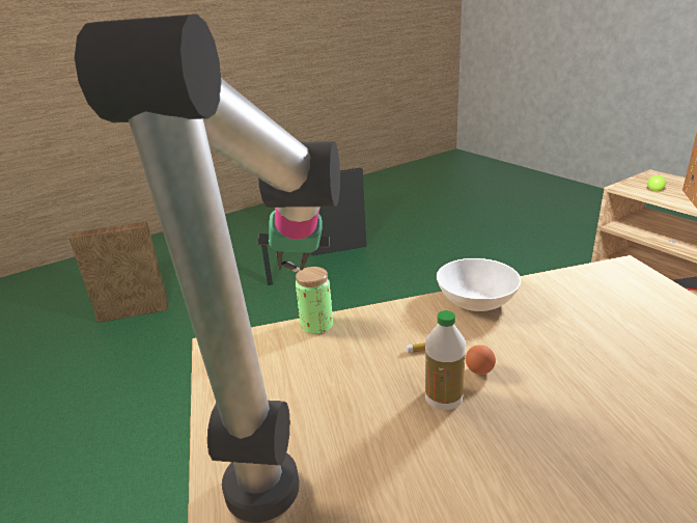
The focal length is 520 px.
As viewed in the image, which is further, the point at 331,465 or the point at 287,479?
the point at 331,465

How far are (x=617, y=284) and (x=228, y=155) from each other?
1065mm

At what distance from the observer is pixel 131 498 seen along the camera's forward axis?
190.2 cm

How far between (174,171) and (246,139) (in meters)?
0.098

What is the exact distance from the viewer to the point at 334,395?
0.988 metres

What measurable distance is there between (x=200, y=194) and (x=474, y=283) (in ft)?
2.990

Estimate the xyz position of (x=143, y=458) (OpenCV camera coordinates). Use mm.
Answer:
(-821, 788, 2068)

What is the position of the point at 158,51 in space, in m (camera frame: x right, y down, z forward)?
(-0.157, -0.173, 0.425)

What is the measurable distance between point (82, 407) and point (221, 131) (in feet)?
7.431

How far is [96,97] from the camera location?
0.448m

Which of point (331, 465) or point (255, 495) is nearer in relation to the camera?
point (255, 495)

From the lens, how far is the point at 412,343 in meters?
1.116

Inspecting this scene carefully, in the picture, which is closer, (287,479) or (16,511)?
(287,479)

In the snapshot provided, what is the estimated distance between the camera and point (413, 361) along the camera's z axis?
41.88 inches

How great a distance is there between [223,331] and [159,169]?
206mm

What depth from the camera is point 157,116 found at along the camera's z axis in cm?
46.3

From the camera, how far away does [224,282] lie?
0.576 m

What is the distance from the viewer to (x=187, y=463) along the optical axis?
2.033 metres

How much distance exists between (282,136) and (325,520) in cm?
54.6

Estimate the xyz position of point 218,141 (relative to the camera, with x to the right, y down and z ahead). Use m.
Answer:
(-0.136, -0.125, 0.542)

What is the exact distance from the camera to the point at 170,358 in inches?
103.65

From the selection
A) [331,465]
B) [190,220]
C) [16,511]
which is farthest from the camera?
[16,511]

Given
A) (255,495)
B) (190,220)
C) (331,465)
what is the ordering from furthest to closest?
(331,465), (255,495), (190,220)
